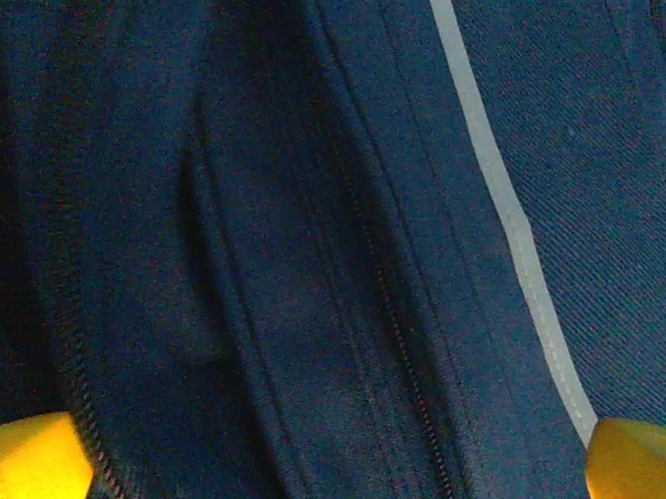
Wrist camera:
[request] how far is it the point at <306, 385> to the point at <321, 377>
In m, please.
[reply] The direct distance between the point at <306, 385> and the point at <321, 377> works out to 0.003 m.
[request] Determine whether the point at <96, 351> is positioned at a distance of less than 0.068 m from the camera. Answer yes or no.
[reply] no
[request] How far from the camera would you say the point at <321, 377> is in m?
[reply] By my estimate, the point at <321, 377> is 0.108 m from the camera.
